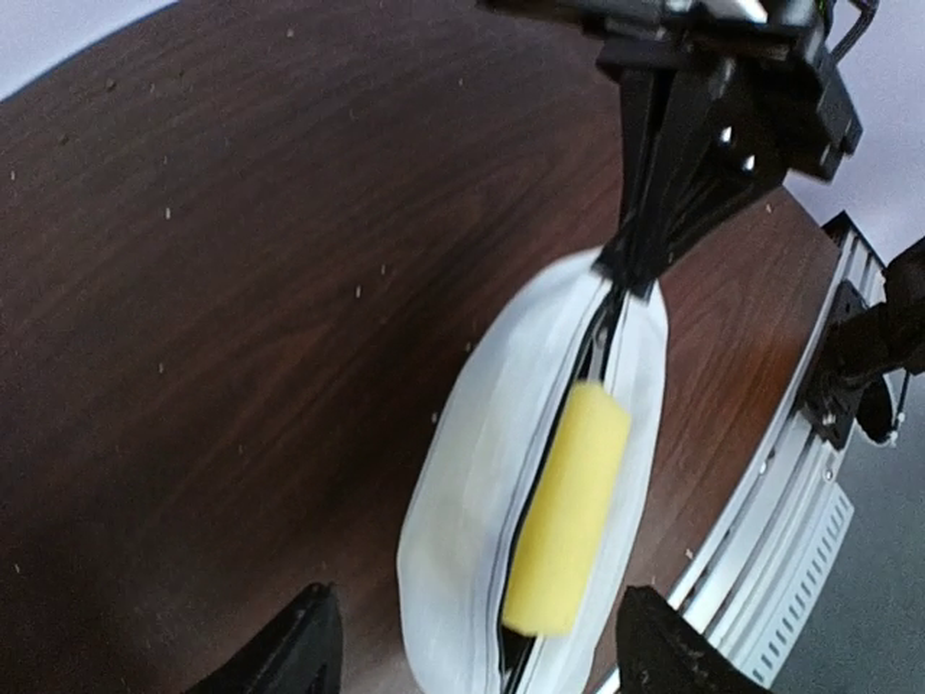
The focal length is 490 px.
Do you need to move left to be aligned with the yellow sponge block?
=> no
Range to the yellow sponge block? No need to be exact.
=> 155 millimeters
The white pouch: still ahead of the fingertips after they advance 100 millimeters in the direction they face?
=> no
